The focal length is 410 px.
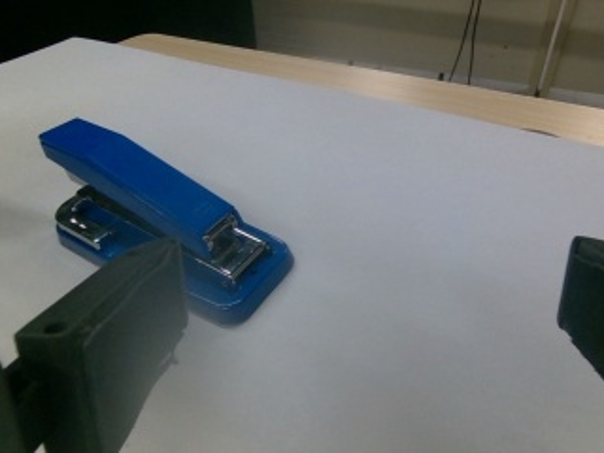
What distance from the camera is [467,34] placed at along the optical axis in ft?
3.974

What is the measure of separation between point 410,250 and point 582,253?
0.119 metres

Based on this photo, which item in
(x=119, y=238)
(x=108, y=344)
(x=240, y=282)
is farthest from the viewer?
(x=119, y=238)

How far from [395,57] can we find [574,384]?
4.619ft

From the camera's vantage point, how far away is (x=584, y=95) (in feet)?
3.817

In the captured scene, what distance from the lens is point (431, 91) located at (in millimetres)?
373

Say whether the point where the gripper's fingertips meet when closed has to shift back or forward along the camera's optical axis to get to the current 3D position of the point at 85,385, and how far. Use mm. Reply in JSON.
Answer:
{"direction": "back", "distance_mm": 50}

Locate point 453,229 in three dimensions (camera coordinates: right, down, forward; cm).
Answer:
(7.9, 0.1, 20.7)

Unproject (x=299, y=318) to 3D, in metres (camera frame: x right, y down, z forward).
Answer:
(-0.001, 0.040, 0.179)

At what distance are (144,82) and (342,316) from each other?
0.330 metres

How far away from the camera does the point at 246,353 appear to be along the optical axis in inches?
6.67

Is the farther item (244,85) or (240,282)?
(244,85)

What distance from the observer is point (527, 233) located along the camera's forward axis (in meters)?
0.198

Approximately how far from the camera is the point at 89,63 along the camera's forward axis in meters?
0.458

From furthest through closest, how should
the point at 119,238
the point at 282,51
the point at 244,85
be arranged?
the point at 282,51 → the point at 244,85 → the point at 119,238

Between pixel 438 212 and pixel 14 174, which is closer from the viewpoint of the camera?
pixel 438 212

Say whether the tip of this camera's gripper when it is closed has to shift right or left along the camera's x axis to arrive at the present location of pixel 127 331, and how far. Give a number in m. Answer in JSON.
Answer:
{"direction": "left", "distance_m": 0.047}

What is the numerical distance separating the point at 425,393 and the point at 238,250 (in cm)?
9.8

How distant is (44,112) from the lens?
0.372m

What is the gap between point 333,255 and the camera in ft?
0.672

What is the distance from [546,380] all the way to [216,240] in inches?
5.58

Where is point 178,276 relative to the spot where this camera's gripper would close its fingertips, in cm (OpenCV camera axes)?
(-4.5, 0.5, -2.0)

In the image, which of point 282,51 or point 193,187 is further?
point 282,51

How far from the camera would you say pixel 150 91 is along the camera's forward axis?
38.1 cm

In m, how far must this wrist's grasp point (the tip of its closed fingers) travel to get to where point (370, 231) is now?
0.105

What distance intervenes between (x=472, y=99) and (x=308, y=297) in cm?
26.7

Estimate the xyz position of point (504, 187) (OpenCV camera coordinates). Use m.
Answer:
(0.117, -0.022, 0.226)
